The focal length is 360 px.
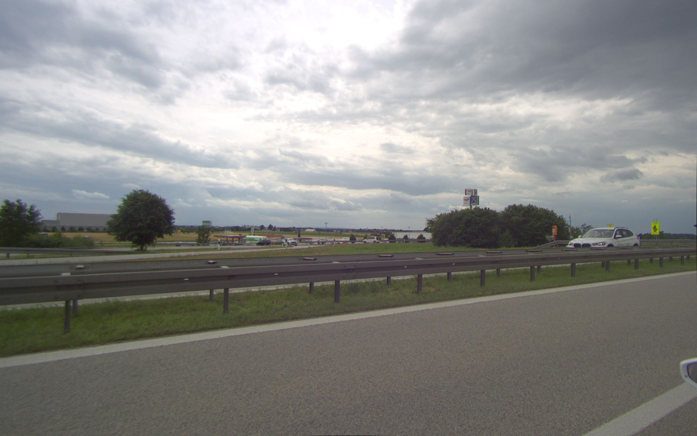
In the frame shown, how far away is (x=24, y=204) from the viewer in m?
53.4

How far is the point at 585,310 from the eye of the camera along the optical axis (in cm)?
617

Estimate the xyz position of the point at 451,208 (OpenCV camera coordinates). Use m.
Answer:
(14.97, -1.74, 53.46)

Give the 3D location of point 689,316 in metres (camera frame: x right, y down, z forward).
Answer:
(5.57, 1.51, 5.88)

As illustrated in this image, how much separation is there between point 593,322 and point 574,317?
293 millimetres

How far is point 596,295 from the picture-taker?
24.5 feet

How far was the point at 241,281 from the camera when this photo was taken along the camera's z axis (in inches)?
214

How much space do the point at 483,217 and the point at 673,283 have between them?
127 ft

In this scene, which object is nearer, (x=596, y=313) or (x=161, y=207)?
(x=596, y=313)

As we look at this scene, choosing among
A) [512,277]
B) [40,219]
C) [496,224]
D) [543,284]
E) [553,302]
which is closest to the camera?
[553,302]

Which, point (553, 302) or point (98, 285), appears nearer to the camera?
point (98, 285)

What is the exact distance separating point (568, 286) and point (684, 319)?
269 cm

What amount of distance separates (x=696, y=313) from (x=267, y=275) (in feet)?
24.1

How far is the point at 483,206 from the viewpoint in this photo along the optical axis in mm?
47447

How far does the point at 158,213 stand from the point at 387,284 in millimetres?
43758

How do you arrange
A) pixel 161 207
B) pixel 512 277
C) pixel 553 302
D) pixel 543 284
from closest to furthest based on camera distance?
pixel 553 302
pixel 543 284
pixel 512 277
pixel 161 207

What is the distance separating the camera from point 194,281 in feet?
16.9

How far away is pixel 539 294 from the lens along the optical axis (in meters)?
7.39

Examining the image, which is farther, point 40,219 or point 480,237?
point 40,219

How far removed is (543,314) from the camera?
579 centimetres

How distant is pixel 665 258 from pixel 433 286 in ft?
47.4

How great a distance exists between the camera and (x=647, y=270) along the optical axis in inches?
452

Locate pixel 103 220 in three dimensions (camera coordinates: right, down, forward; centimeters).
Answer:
(-2899, -1, 4183)
